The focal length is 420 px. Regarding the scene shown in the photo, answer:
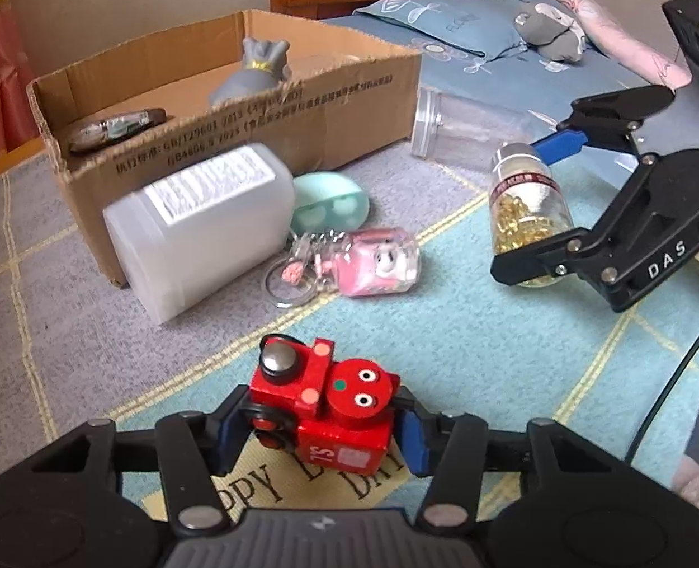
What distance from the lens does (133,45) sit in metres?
0.320

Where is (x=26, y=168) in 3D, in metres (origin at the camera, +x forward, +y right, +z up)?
(0.287, -0.293, 0.109)

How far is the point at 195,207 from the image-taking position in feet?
0.536

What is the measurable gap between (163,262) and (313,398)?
0.287 feet

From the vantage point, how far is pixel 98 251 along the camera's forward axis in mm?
182

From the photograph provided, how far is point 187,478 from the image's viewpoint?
6.8cm

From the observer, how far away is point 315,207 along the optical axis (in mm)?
231

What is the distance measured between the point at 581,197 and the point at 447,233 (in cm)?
14.4

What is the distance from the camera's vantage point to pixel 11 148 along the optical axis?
0.554m

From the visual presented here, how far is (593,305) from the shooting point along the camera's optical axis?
0.730 ft

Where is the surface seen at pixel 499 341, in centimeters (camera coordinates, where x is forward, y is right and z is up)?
(20.2, 7.7, -2.9)

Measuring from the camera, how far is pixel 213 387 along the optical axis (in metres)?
0.175

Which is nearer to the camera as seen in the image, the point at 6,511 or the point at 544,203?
the point at 6,511

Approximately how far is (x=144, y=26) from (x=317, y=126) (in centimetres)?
99.1

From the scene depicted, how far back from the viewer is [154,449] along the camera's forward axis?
0.087 meters

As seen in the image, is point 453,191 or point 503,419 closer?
point 503,419

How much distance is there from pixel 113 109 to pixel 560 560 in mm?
446

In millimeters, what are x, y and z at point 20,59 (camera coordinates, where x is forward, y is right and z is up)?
(533, -631, 451)

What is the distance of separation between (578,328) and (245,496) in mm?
191

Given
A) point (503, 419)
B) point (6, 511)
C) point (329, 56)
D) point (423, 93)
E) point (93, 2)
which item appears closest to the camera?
point (6, 511)

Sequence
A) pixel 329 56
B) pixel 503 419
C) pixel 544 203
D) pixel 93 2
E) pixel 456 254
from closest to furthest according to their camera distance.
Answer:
pixel 503 419 → pixel 544 203 → pixel 456 254 → pixel 329 56 → pixel 93 2

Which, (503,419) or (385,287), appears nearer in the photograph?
(503,419)

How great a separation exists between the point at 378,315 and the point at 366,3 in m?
1.192
